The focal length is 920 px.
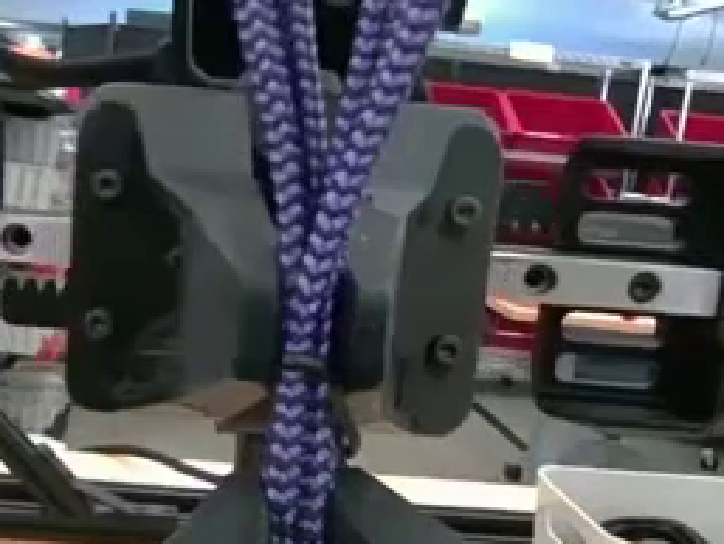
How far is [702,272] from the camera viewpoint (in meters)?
0.193

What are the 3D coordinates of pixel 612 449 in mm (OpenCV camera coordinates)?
(831, 611, 3255)

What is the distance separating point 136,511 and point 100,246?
47.5 centimetres

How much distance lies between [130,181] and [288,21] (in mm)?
62

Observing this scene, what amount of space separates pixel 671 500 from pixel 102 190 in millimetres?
576

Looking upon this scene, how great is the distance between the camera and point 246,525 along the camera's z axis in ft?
0.280

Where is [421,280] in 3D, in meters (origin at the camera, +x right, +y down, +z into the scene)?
(0.009, 0.002, 0.163)

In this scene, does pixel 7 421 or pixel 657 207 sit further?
pixel 7 421

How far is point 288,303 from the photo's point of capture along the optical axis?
0.327ft

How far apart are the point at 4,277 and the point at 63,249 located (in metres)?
0.019

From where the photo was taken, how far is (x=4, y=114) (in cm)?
17.7

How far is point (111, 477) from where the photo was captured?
67.3cm

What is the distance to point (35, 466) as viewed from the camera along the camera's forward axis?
56.9 centimetres

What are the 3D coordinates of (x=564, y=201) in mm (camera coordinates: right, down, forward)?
(40, -14, 196)

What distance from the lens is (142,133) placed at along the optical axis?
0.503ft

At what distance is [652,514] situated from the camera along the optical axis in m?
0.640

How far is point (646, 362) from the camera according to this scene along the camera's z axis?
19.8 cm

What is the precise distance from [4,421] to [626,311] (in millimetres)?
478
